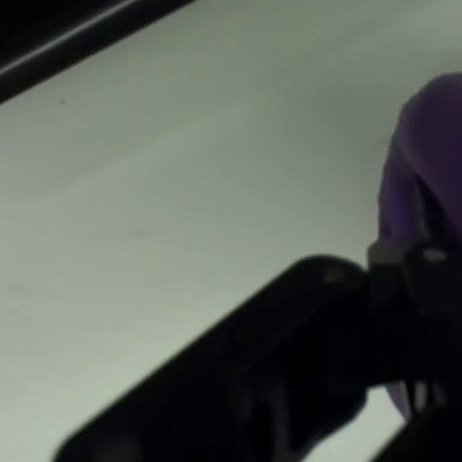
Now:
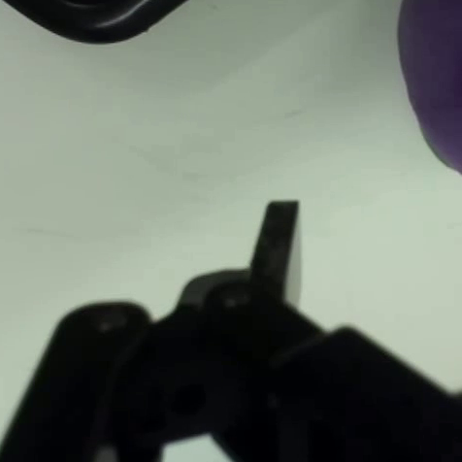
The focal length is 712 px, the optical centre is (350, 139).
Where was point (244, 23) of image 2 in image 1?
[94, 127]
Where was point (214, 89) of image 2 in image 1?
[54, 197]
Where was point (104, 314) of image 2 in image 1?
on the gripper
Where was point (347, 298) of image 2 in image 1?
hidden
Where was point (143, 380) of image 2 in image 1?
on the gripper
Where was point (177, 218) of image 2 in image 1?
out of view
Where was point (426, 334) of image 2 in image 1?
out of view
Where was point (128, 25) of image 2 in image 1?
out of view
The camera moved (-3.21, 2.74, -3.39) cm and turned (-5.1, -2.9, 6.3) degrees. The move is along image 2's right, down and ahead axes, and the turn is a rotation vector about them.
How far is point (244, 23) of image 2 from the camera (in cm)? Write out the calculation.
Same point in image 1: (94, 127)
Lens distortion: small
With the camera's turn undone = (94, 127) rotated by (5.1, 2.9, -6.3) degrees = (130, 90)
Shift in x = 130 - 244 = -114 px
Pixels from centre = 130 - 350 = -220 px
Depth = (focal length * move right - pixels from centre * move ahead) / shift = (712 * (-3.21) - (-220) * (-3.39)) / (-114) = (-2285.52 - 745.8) / (-114) = -3031.32 / (-114) = 26.6 cm
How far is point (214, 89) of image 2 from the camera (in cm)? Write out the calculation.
Same point in image 1: (54, 197)
Lens distortion: small
With the camera's turn undone = (54, 197) rotated by (5.1, 2.9, -6.3) degrees = (101, 162)
Shift in x = 101 - 214 = -113 px
Pixels from centre = 101 - 350 = -249 px
Depth = (focal length * move right - pixels from centre * move ahead) / shift = (712 * (-3.21) - (-249) * (-3.39)) / (-113) = (-2285.52 - 844.11) / (-113) = -3129.63 / (-113) = 27.7 cm
